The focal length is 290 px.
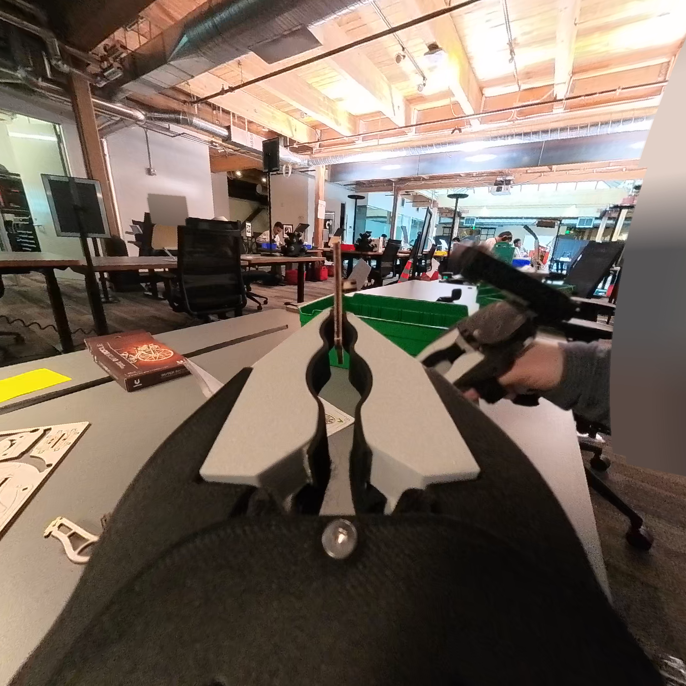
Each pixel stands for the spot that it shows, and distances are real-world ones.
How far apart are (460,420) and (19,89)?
265.43 inches

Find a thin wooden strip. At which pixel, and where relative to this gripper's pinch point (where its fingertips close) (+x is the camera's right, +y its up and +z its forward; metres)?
[337,297], offset (-0.003, 0.006, -0.016)

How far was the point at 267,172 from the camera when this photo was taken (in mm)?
3271

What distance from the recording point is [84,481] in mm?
254

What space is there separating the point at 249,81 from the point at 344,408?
520.7 centimetres

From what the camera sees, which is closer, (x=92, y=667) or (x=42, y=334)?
(x=92, y=667)

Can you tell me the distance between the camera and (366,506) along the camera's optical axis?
24.5cm

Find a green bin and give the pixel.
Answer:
(401,315)

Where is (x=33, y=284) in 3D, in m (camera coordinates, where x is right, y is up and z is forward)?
(-4.879, 0.926, 4.536)

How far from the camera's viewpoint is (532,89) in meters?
4.569

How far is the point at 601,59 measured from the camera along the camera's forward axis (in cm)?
383.8

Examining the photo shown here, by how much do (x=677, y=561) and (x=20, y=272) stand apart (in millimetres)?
3589

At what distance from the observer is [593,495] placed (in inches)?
44.54

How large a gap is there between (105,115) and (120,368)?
20.643ft

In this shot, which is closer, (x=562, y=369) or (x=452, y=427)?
(x=452, y=427)

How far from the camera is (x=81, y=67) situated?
359.4cm

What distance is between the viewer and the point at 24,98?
3.955 m

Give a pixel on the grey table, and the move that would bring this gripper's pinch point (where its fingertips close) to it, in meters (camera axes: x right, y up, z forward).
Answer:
(148,415), offset (-0.236, -0.104, 0.198)

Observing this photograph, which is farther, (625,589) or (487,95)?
(487,95)

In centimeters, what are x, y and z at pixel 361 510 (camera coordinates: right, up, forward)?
(1.5, -14.1, 24.1)
